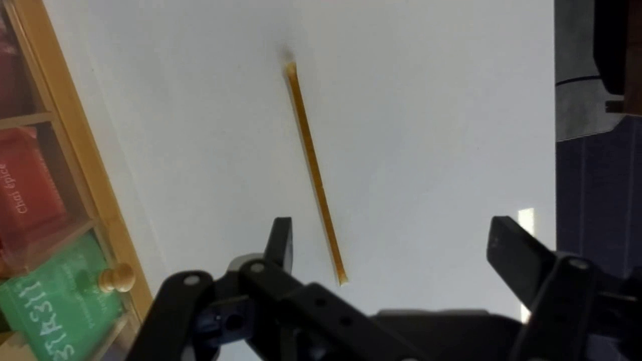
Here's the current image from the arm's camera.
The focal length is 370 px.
The wooden coffee stirrer at x=316, y=172: more than 0.18 metres from the lens or not?
yes
In this image, which is closer: the spot at x=205, y=326 or the spot at x=512, y=28?
spot at x=205, y=326
Can you tell how far the spot at x=40, y=60 is from the camera? Report lengths in m. A rough figure will do.
0.21
